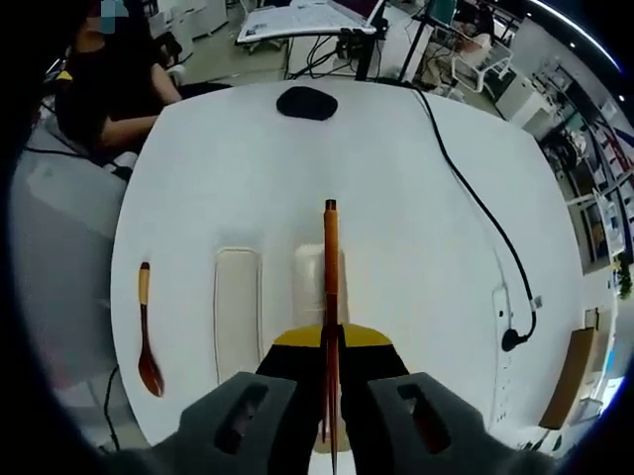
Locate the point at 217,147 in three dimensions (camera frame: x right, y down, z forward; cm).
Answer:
(-16.7, -12.7, 26.9)

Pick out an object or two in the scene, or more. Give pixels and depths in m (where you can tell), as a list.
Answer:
- case [319,287]
- white desk [396,198]: 0.263 m

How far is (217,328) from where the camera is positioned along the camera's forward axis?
0.187 m

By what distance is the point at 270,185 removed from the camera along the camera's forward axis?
0.253 metres

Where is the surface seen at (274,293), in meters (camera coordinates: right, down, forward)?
(-0.055, 0.066, 0.209)

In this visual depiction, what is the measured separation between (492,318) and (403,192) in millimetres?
235

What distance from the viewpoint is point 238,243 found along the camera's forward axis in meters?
0.223

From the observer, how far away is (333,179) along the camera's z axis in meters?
0.264

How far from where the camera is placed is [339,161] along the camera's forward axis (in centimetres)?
27.5

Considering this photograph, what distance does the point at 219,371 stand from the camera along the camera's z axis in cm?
16.9

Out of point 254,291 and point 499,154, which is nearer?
point 254,291

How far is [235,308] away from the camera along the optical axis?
0.198m

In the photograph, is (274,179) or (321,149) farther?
(321,149)

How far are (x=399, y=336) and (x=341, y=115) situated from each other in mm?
336

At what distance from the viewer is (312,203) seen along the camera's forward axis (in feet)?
0.817

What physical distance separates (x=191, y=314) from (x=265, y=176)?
0.638 feet

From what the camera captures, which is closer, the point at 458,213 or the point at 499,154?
the point at 458,213

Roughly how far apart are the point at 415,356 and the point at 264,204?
0.257 m
